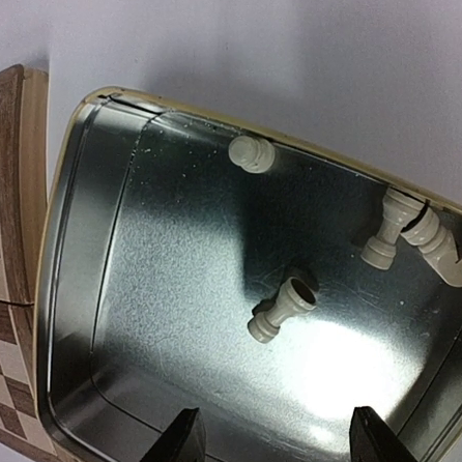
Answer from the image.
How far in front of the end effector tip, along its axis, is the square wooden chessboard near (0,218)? I'd say 9.8 centimeters.
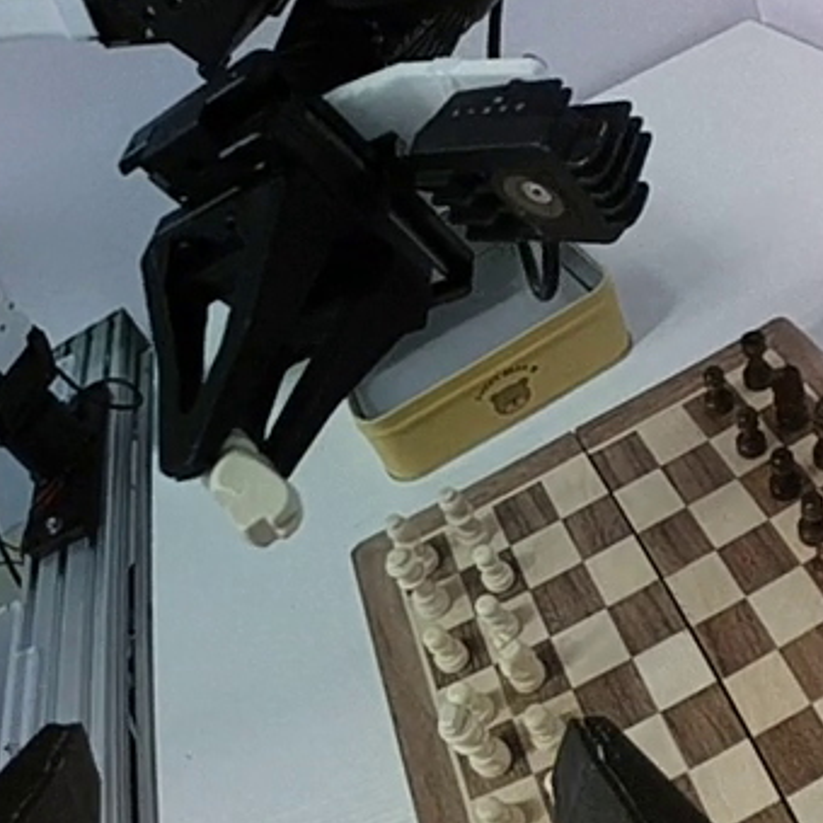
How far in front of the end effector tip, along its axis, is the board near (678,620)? I'd say 18.5 centimeters.
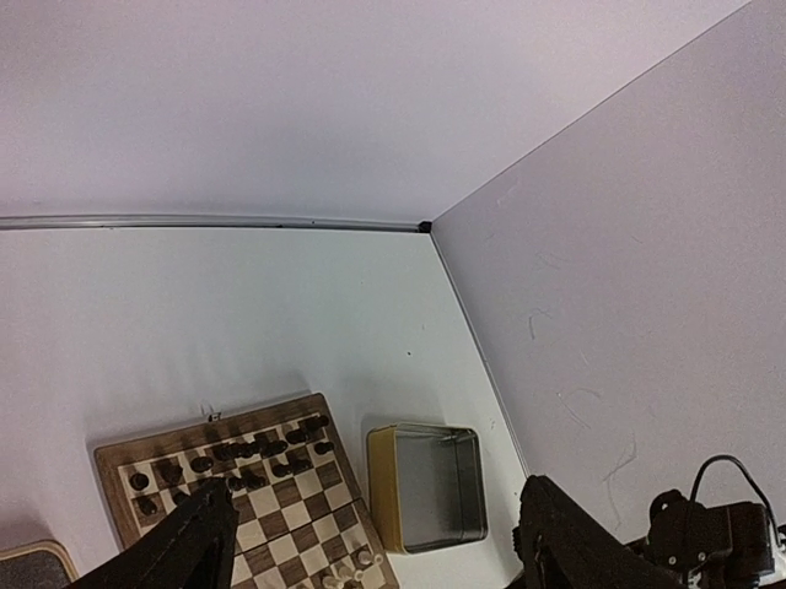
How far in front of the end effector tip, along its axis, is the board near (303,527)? I'd say 19.8 centimeters.
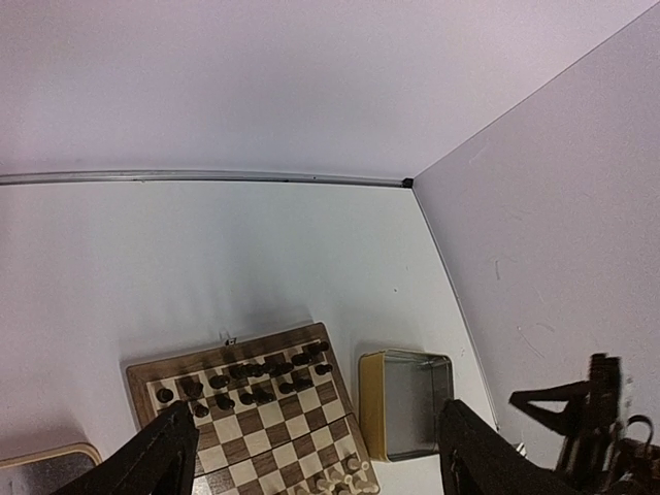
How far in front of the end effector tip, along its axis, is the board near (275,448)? I'd say 18.1 centimeters.
